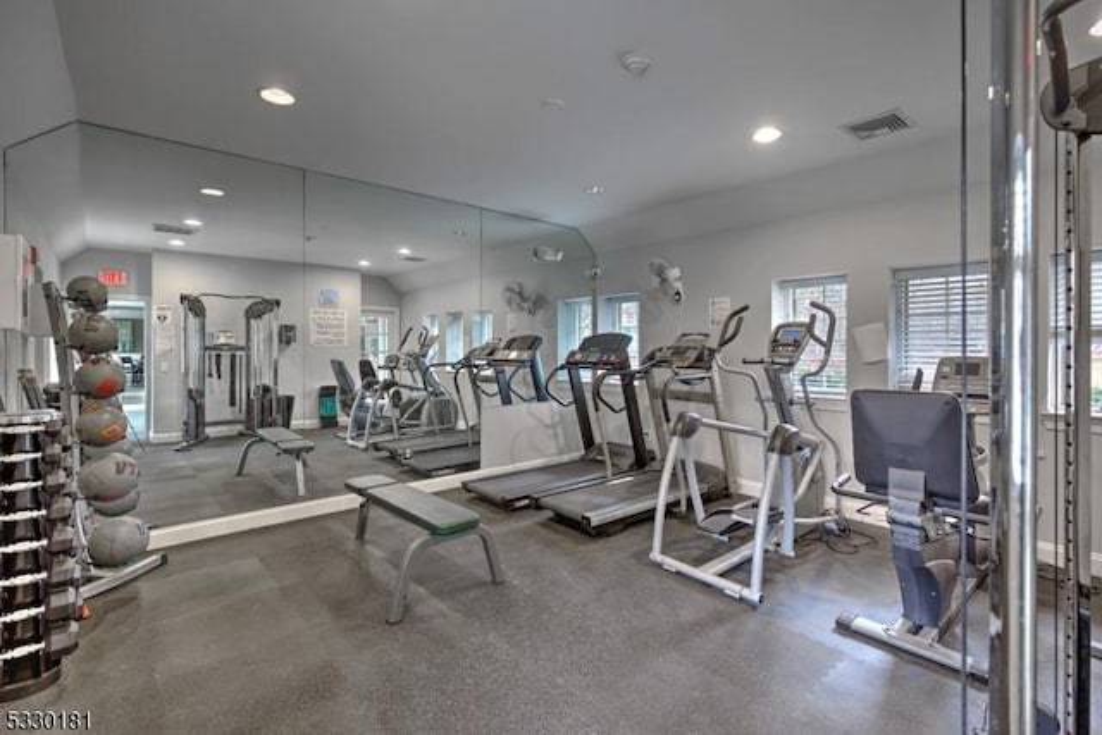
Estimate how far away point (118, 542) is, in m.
2.941
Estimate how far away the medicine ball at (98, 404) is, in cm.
303.0
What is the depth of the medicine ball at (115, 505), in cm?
303.1
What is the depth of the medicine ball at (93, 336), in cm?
291.4
